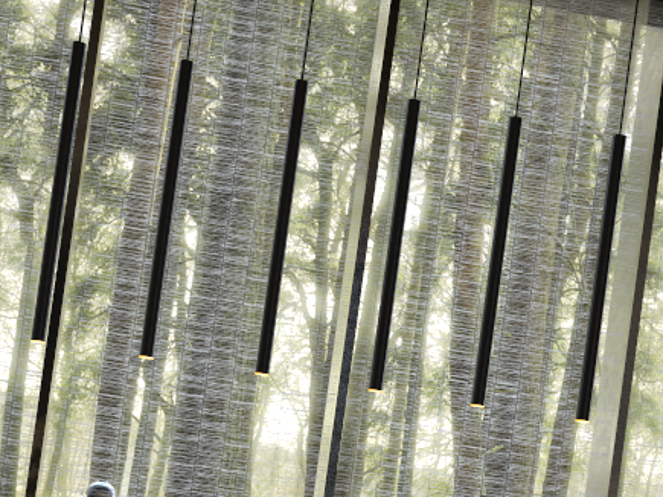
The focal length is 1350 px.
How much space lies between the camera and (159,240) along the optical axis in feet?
18.7

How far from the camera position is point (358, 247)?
278 inches

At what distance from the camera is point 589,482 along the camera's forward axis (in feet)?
23.4

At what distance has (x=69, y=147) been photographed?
5.71m

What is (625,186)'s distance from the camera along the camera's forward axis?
25.3 ft

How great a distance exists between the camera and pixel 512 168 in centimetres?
600

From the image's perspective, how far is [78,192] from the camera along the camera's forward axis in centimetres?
692

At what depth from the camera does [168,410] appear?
64.3ft
